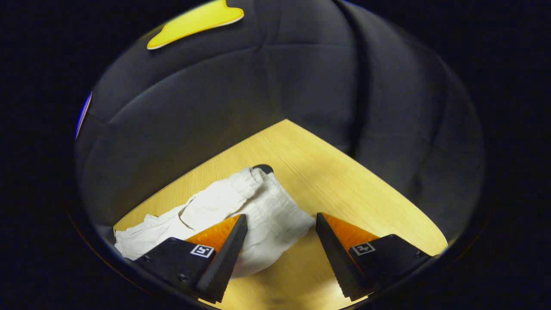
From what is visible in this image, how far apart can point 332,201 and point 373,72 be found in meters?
0.39

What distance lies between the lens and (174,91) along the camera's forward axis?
180 millimetres

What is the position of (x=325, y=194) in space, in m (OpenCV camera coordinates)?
(0.077, 0.064, 0.198)

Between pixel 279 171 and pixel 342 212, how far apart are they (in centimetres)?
14.5

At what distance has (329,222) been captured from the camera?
11.4 centimetres

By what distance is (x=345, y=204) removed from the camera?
0.573 ft

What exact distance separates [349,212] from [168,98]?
1.262ft

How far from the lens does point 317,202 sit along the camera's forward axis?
19.1 centimetres

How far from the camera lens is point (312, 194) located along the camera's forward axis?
205mm

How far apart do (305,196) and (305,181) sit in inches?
1.32

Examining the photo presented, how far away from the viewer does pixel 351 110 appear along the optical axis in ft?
1.24

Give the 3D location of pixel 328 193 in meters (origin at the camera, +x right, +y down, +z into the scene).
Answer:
(0.081, 0.063, 0.198)

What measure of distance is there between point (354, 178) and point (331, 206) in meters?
0.07

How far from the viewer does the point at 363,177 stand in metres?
0.20

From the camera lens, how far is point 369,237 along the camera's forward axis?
0.228 feet

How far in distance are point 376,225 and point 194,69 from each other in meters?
0.43

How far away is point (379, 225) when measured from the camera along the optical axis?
0.13 m

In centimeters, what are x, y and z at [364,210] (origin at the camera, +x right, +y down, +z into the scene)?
(12.6, 8.5, 15.6)
